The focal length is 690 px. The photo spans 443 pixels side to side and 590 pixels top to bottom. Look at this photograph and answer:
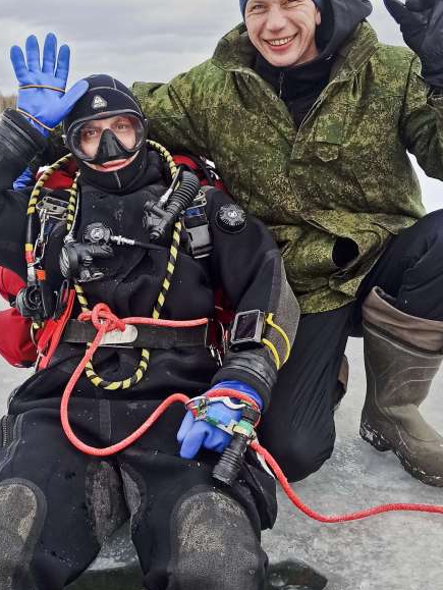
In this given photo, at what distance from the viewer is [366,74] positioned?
221cm

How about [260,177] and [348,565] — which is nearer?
[348,565]

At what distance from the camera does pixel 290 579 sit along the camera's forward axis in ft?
5.69

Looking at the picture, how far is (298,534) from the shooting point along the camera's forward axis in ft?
6.22

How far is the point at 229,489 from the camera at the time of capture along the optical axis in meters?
1.63

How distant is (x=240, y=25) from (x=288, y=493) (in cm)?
161

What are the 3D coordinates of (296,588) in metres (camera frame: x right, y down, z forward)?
(0.18, 0.71, 1.70)

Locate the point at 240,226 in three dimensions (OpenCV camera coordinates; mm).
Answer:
(56, -197, 1972)

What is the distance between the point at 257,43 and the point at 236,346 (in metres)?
1.04

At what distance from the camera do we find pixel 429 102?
2018mm

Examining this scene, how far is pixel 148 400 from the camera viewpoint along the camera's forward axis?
1.84 metres

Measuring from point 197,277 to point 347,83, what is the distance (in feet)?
2.67

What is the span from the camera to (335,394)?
256 centimetres

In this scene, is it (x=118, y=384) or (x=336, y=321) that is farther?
(x=336, y=321)

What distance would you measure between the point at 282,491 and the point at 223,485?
0.56 metres

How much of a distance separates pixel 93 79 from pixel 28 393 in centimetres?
95

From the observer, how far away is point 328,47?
2198mm

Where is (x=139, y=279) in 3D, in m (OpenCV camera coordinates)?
(-0.23, -0.04, 1.92)

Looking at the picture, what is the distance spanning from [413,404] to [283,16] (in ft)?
4.39

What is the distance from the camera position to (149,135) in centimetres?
243
